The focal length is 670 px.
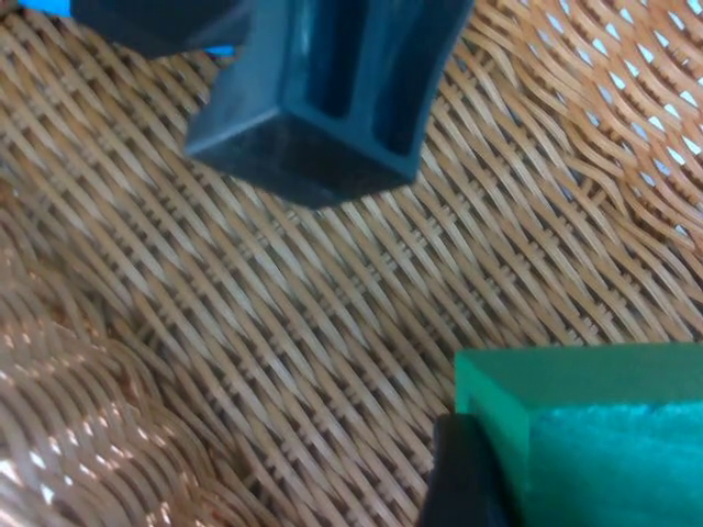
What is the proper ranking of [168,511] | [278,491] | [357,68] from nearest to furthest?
[357,68] < [168,511] < [278,491]

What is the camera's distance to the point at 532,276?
7.31 inches

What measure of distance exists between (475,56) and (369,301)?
0.08 m

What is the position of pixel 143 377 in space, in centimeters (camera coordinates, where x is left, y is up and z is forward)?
(5.5, -2.6, 17.7)

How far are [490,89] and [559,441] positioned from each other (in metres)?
0.13

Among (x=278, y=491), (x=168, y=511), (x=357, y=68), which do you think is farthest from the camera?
(x=278, y=491)

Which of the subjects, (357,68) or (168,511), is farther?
(168,511)

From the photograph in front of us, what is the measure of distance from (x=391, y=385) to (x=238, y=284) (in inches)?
1.95

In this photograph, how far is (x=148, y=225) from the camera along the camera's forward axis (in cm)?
18.5

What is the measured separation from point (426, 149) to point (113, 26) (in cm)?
8.7

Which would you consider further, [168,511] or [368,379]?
[368,379]

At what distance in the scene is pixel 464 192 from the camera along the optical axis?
18.9cm

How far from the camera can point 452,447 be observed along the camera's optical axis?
0.10 metres

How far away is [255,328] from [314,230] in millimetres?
32

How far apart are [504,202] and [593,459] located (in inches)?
4.49

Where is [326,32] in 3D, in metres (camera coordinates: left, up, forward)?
(0.003, 0.027, 0.074)

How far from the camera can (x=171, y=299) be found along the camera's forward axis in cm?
18.2

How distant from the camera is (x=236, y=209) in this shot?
18.7cm

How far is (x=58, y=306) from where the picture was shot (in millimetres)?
173

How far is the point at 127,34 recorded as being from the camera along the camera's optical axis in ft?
0.47

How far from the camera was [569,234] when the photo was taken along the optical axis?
0.19 m

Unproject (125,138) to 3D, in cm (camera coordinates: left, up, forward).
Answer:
(6.4, 3.8, 18.9)

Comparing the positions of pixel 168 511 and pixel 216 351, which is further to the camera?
pixel 216 351
